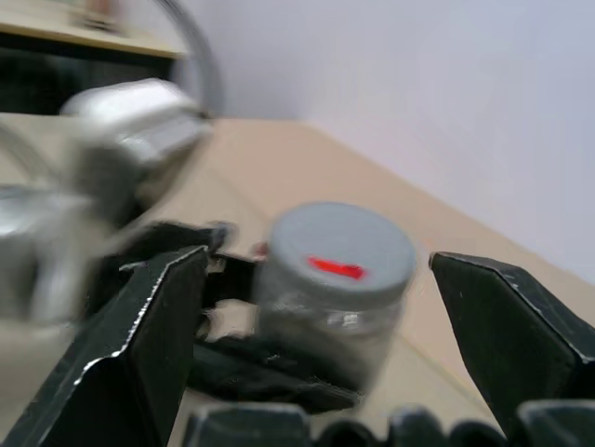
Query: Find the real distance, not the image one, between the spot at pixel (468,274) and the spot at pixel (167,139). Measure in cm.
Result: 10.0 centimeters
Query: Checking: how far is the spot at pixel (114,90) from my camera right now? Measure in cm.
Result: 12.3 centimeters
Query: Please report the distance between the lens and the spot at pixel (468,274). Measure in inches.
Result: 3.3 inches
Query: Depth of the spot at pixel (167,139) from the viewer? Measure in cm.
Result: 12.3 centimeters
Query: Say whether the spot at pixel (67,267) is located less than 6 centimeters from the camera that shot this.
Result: No
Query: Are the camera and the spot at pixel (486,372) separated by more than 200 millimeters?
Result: No
